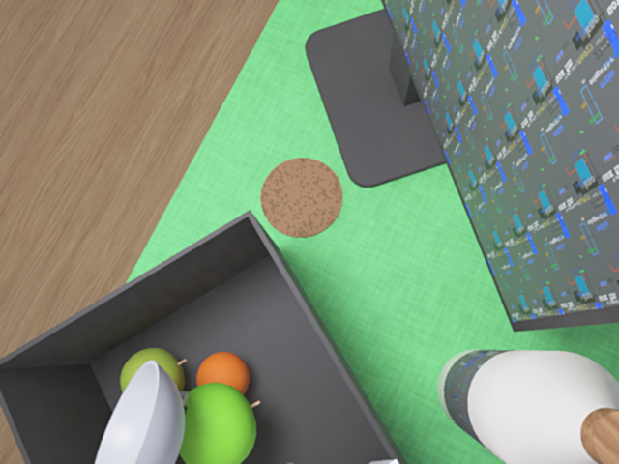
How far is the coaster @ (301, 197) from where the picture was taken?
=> 0.621 m.
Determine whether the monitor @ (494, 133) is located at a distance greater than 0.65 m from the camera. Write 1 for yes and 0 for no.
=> 0
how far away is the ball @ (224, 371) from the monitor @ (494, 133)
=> I get 0.349 m.
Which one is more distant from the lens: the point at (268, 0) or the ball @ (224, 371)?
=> Farther: the point at (268, 0)
